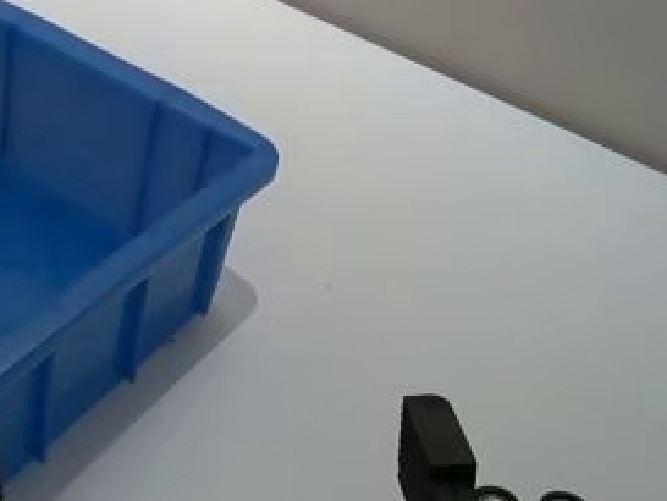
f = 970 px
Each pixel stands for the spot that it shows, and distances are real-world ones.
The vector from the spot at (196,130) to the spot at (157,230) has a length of 2.7 inches.
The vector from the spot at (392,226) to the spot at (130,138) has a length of 5.5 inches.
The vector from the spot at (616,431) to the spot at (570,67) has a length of 9.6 inches.
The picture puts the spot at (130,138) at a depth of 14.6 inches.
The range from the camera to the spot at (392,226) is 18.0 inches.
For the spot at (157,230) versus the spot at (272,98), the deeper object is the spot at (272,98).
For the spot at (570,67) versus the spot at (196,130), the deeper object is the spot at (570,67).
